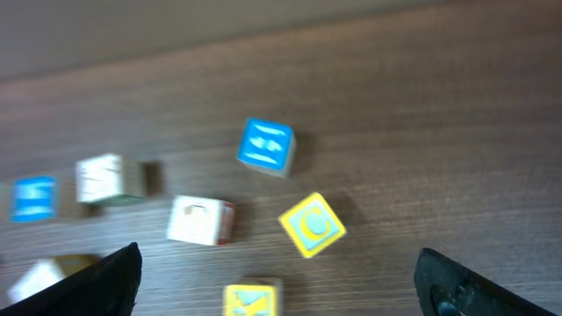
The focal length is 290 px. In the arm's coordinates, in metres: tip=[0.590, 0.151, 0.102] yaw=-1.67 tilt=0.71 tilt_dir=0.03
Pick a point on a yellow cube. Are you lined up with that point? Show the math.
Yellow cube: pixel (311, 223)
Going straight down, the gripper lands at: (296, 249)
Gap right in the image ~ 0.010 m
Gap up in the image ~ 0.017 m
Image right, in the arm's axes = (cos(yaw), sin(yaw)) = (cos(-1.67), sin(-1.67)) = (-0.099, -0.995)
Image up, in the arm's axes = (-sin(yaw), cos(yaw)) = (0.995, -0.099)
Move = gap right * image right + gap up * image up = 0.010 * (-0.099, -0.995) + 0.017 * (0.995, -0.099) = (0.016, -0.012) m
Target = tip + move = (0.590, 0.151) + (0.016, -0.012) = (0.606, 0.139) m
Distance to move = sqrt(0.016**2 + (-0.012)**2) = 0.02000 m
Lined up (within 0.02 m)? 0.02000 >= 0.02, so no
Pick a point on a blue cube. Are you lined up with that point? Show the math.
Blue cube: pixel (268, 144)
Going straight down, the gripper lands at: (296, 249)
Gap right in the image ~ -0.017 m
Gap up in the image ~ 0.068 m
Image right, in the arm's axes = (cos(yaw), sin(yaw)) = (cos(-1.67), sin(-1.67)) = (-0.099, -0.995)
Image up, in the arm's axes = (-sin(yaw), cos(yaw)) = (0.995, -0.099)
Move = gap right * image right + gap up * image up = -0.017 * (-0.099, -0.995) + 0.068 * (0.995, -0.099) = (0.069, 0.010) m
Target = tip + move = (0.590, 0.151) + (0.069, 0.010) = (0.659, 0.161) m
Distance to move = sqrt(0.069**2 + 0.010**2) = 0.070 m
Lined up (within 0.02 m)? 0.070 >= 0.02, so no
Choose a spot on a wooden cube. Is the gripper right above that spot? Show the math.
Wooden cube: pixel (202, 218)
Going straight down, the gripper lands at: (296, 249)
Gap right in the image ~ -0.059 m
Gap up in the image ~ 0.020 m
Image right, in the arm's axes = (cos(yaw), sin(yaw)) = (cos(-1.67), sin(-1.67)) = (-0.099, -0.995)
Image up, in the arm's axes = (-sin(yaw), cos(yaw)) = (0.995, -0.099)
Move = gap right * image right + gap up * image up = -0.059 * (-0.099, -0.995) + 0.020 * (0.995, -0.099) = (0.026, 0.057) m
Target = tip + move = (0.590, 0.151) + (0.026, 0.057) = (0.616, 0.208) m
Distance to move = sqrt(0.026**2 + 0.057**2) = 0.063 m
Lined up (within 0.02 m)? 0.063 >= 0.02, so no
